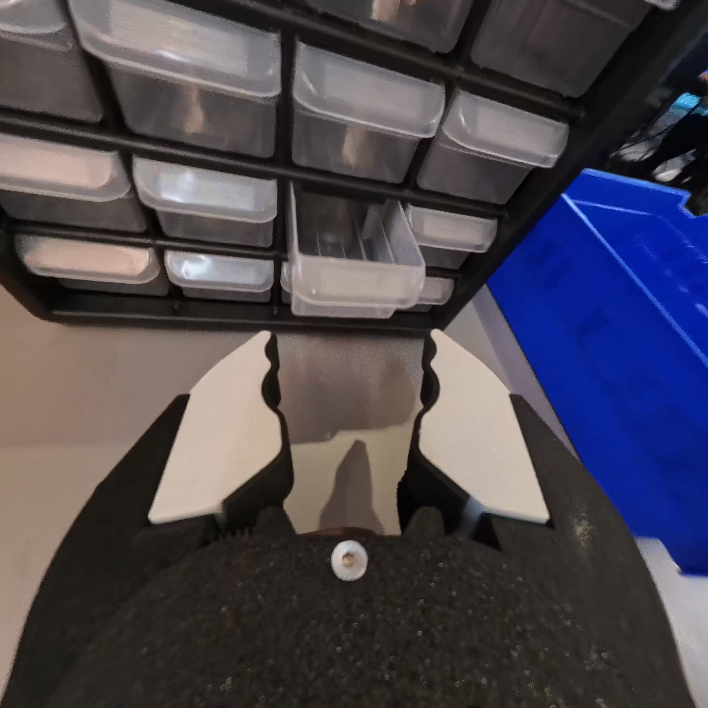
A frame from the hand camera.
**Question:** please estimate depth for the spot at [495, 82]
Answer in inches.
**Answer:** Somewhere near 4 inches.

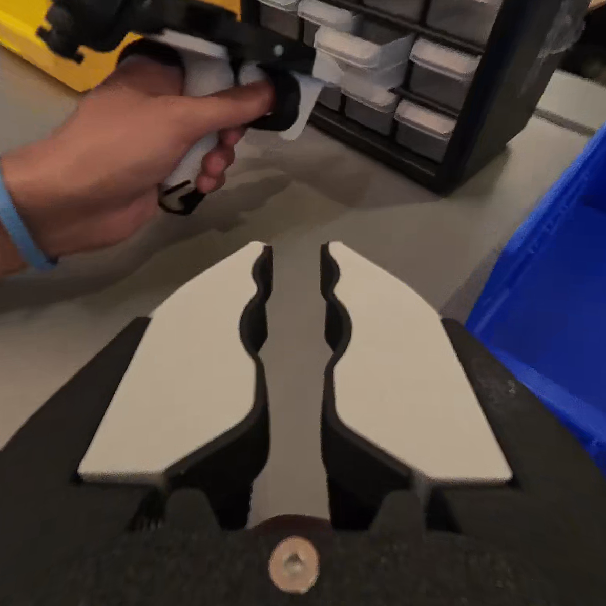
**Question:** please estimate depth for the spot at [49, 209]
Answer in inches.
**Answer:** Somewhere near 8 inches.

